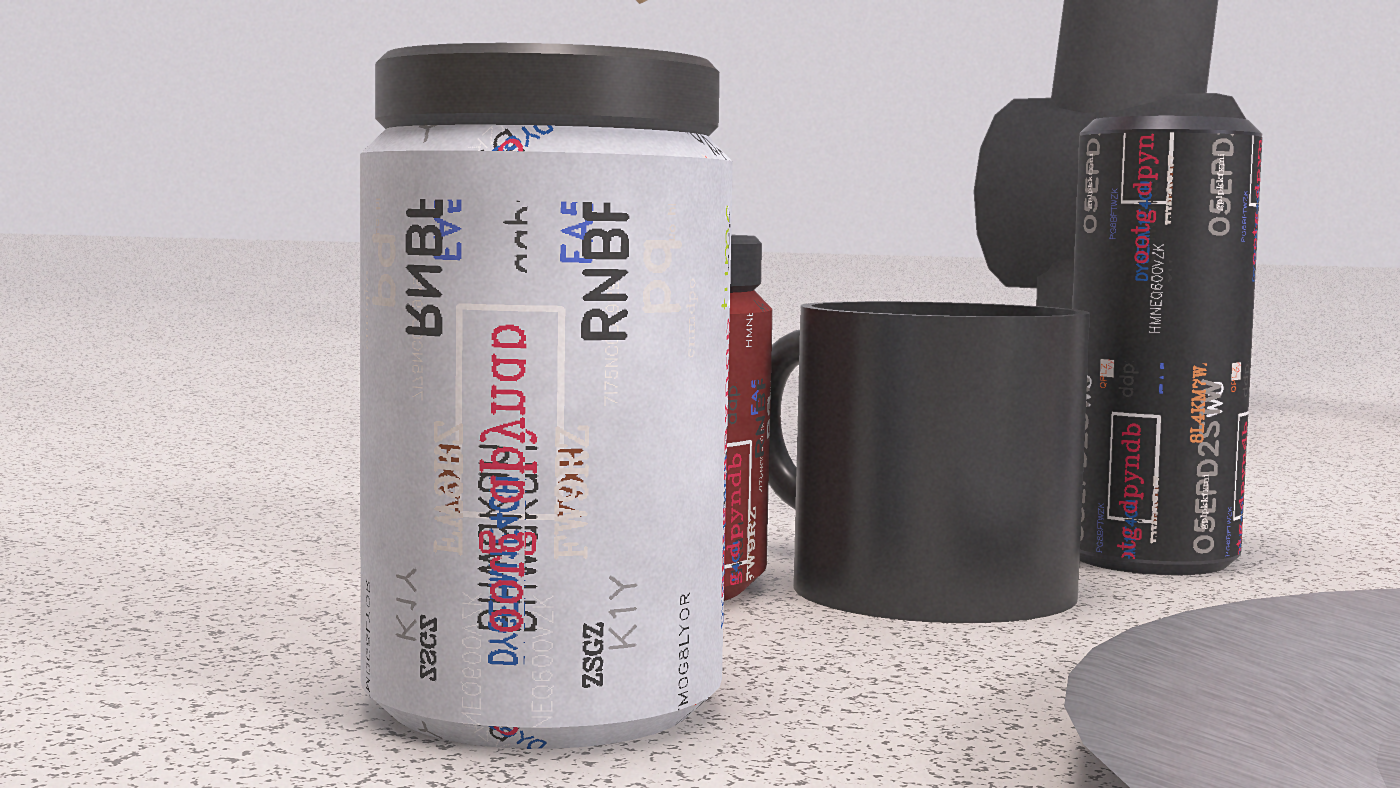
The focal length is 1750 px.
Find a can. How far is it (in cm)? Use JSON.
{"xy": [1166, 337], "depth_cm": 50.4}
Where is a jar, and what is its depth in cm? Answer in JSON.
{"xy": [543, 392], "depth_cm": 32.3}
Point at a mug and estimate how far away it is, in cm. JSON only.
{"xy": [935, 458], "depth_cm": 44.4}
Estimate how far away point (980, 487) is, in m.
0.445
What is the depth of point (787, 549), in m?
0.544
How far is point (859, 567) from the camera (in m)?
0.455
